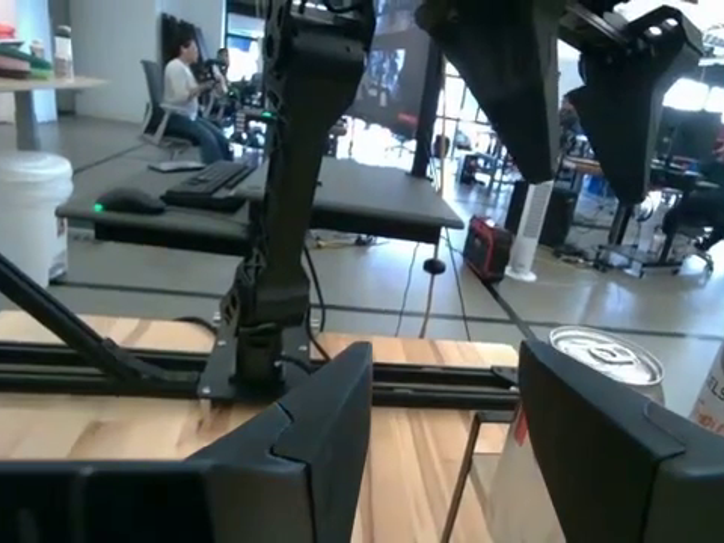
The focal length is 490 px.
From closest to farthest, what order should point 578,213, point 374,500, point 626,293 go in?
point 374,500 < point 626,293 < point 578,213

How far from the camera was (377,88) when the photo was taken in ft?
3.45

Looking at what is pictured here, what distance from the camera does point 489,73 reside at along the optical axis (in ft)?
0.60

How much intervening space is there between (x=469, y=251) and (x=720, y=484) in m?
3.88

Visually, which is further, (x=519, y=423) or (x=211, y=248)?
(x=211, y=248)

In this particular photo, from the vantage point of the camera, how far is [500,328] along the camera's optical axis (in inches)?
113.73

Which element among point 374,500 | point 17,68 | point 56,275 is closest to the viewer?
point 374,500

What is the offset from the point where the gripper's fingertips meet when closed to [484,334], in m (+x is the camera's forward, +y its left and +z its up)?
(2.689, -0.696, -0.344)

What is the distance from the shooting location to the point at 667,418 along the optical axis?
66 millimetres

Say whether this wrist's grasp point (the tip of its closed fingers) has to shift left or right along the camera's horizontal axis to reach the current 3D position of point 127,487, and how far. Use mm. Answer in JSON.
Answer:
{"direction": "left", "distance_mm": 38}

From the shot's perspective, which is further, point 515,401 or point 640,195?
point 515,401

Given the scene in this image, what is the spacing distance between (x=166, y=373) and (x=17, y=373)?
6.13 inches

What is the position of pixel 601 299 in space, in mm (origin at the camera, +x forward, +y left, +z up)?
(3554, -1807, -211)

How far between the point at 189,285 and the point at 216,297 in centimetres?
21.1

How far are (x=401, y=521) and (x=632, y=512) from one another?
17.47 inches

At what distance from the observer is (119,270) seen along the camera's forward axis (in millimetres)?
2943

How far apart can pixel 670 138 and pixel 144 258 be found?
13.494 feet

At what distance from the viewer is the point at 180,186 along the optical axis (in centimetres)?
113.3

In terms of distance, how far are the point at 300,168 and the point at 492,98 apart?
0.29 metres

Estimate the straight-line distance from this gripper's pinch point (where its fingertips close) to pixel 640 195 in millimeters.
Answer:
178

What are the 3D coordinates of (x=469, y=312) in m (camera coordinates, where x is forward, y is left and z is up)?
(3.043, -0.682, -0.261)

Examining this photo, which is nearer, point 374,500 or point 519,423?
point 519,423

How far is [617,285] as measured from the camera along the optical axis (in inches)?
153.84

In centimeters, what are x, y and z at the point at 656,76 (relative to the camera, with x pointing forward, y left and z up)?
(22.6, -14.3, 9.5)

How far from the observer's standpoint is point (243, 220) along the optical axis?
3.443 feet

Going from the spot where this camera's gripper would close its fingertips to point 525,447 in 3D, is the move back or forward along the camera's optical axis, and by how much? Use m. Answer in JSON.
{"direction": "forward", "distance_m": 0.123}

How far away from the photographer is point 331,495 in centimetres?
7.2
